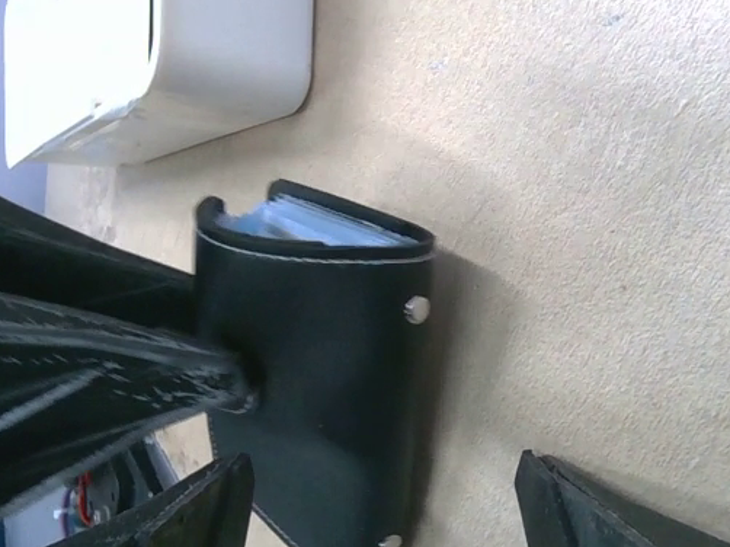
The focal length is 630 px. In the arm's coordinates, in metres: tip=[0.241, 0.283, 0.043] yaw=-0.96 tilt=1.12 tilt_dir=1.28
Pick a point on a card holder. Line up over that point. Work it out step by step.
Card holder: pixel (317, 307)
Spot straight below the gripper: (485, 423)
Error right in the picture ~ -0.013 m
Error up in the picture ~ 0.031 m
Picture right, in the arm's axes = (cos(yaw), sin(yaw)) = (cos(-0.96), sin(-0.96)) = (0.574, -0.819)
Picture up, in the arm's axes = (-sin(yaw), cos(yaw)) = (0.819, 0.574)
Move = error right * picture right + error up * picture up = -0.013 * (0.574, -0.819) + 0.031 * (0.819, 0.574) = (0.018, 0.028) m
New position = tip + move = (0.241, 0.283) + (0.018, 0.028) = (0.259, 0.311) m
Distance to move = sqrt(0.018**2 + 0.028**2) = 0.033 m
Lined up before moving (within 0.02 m)? 0.033 >= 0.02, so no
